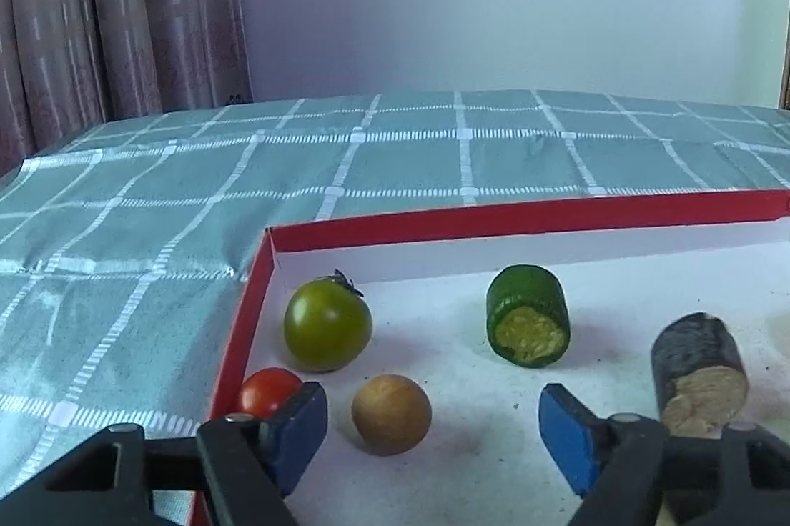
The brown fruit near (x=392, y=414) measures 0.026 m across.
